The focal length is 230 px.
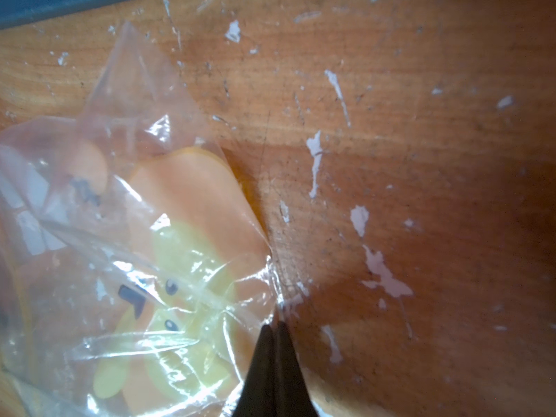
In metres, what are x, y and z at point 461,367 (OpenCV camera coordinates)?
(0.060, 0.049, 0.079)

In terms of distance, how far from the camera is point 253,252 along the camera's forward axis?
0.097 m

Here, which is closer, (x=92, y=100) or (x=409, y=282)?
(x=409, y=282)

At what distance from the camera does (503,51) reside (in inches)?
2.54

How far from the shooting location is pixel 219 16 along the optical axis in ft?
0.293

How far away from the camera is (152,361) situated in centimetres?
12.1

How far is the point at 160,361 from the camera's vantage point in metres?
0.119

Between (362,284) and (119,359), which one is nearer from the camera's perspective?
(362,284)

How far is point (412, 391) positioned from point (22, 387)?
0.250m

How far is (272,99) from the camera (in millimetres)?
87

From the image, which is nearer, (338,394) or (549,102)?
(549,102)

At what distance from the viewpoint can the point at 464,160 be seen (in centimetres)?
7.1

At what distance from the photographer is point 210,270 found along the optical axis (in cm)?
10.3

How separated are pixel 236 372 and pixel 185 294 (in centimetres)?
4.0

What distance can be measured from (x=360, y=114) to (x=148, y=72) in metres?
0.093

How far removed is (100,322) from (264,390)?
11.2cm

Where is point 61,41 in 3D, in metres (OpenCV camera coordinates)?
(-0.113, -0.081, 0.118)
